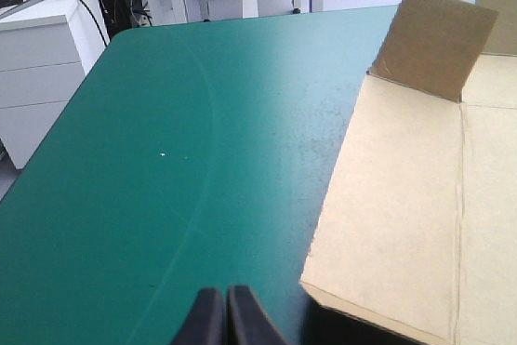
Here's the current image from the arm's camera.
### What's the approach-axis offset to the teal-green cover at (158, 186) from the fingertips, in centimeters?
30.7 cm from the fingertips.

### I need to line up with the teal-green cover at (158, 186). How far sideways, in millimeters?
Around 56 mm to the left.

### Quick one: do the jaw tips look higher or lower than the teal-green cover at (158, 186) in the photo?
In the photo, the jaw tips appear lower than the teal-green cover at (158, 186).

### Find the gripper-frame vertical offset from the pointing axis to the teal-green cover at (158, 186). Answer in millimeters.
Move 68 mm down.

